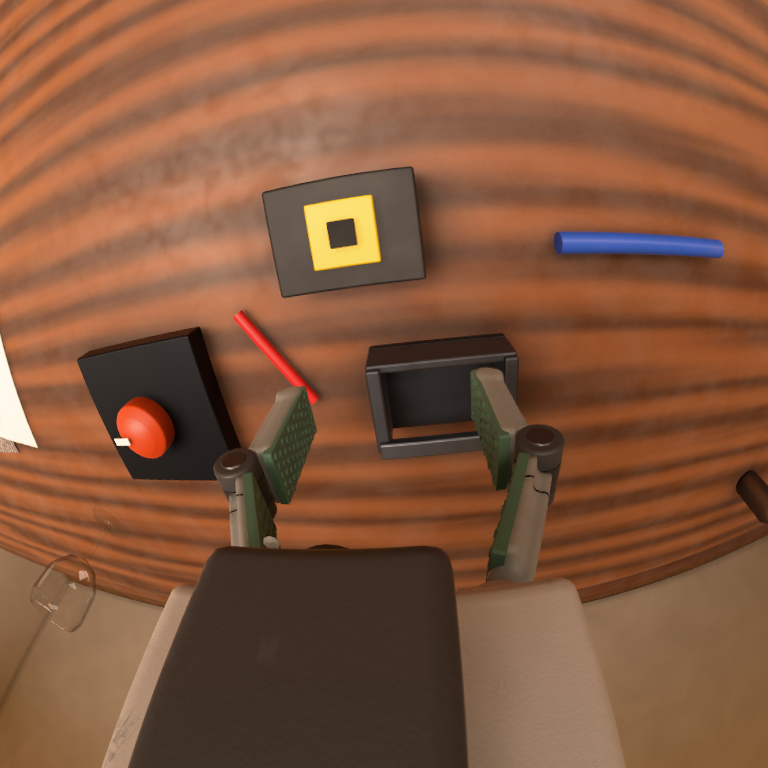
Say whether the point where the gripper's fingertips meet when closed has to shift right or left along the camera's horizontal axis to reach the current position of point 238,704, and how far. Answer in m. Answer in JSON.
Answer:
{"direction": "left", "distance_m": 0.016}

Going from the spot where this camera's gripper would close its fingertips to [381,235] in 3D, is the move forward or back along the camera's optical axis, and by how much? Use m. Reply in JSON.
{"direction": "forward", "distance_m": 0.046}

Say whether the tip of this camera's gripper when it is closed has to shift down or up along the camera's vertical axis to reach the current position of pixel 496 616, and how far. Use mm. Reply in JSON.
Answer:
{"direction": "down", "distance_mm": 24}

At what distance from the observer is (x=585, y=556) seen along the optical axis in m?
0.388

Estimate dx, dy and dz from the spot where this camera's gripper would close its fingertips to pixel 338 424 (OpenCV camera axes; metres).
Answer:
(-0.040, 0.021, 0.149)

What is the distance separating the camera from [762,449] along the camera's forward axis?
1.022ft

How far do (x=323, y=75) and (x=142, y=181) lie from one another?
0.511 feet

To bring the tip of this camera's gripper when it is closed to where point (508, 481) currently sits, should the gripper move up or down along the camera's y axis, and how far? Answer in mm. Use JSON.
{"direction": "down", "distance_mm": 22}

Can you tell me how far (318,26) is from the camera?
0.550ft

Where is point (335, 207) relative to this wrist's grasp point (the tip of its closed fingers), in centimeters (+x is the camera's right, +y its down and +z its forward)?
(-3.0, -11.1, 3.7)

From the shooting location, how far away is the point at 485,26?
0.535 ft

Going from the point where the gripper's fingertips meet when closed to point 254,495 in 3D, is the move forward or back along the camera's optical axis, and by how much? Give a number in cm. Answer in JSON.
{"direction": "back", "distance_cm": 5.5}

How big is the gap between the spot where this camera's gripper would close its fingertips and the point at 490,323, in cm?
14.0

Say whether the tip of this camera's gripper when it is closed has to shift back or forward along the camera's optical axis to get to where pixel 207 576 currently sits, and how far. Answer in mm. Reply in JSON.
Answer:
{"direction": "back", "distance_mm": 120}

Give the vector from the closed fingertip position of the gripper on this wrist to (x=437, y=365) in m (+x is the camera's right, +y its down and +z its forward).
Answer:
(0.032, -0.024, 0.080)

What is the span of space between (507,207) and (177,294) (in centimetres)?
25.2

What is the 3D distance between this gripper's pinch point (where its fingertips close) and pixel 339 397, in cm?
14.2

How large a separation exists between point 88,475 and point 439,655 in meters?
0.515

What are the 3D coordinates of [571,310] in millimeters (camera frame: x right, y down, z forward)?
(140, -55, 254)

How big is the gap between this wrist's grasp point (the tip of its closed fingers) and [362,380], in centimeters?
13.2
